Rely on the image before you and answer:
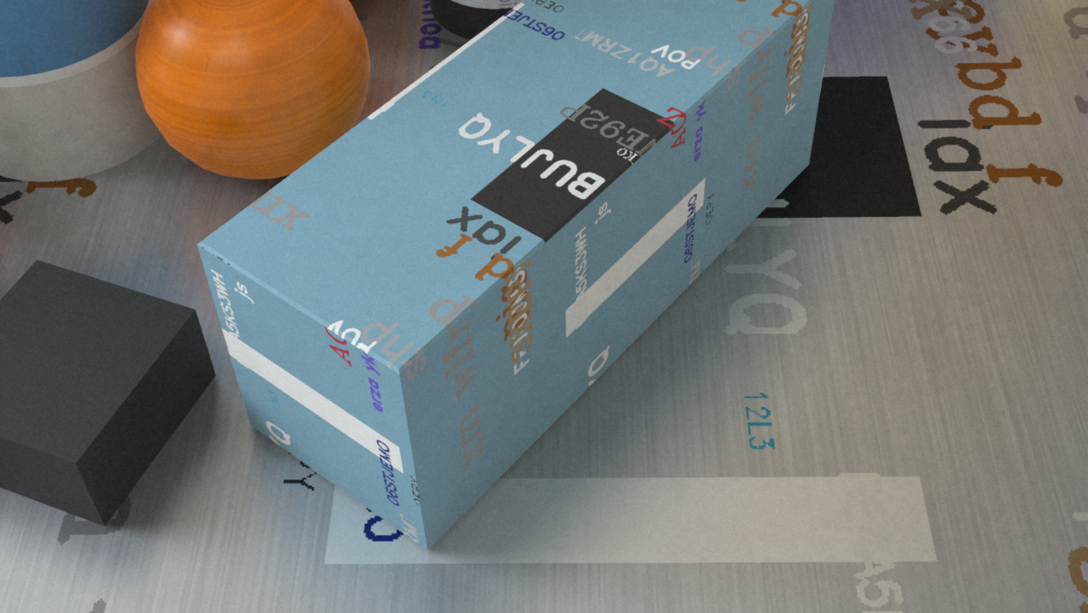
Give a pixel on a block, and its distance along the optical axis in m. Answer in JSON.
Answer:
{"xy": [91, 387], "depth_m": 0.366}

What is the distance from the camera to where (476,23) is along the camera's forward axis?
1.654 ft

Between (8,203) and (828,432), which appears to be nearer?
(828,432)

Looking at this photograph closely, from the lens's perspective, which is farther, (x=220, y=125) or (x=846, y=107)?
(x=846, y=107)

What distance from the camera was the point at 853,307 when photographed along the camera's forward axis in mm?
417

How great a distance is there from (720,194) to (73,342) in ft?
0.62

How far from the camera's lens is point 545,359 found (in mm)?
365

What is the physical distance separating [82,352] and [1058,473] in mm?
266

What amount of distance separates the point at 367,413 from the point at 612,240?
8.1 cm

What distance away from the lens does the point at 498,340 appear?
339 millimetres

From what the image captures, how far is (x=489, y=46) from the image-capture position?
0.39 meters

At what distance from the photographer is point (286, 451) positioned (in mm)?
386

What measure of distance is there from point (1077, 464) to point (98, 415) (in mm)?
262

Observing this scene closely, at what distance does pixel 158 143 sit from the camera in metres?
0.48

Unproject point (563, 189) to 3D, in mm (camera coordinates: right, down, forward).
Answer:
(5, -29, 347)

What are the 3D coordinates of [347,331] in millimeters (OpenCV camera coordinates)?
(-45, 6, 317)

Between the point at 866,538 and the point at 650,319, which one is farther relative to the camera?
the point at 650,319

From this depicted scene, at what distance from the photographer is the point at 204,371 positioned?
0.40 meters
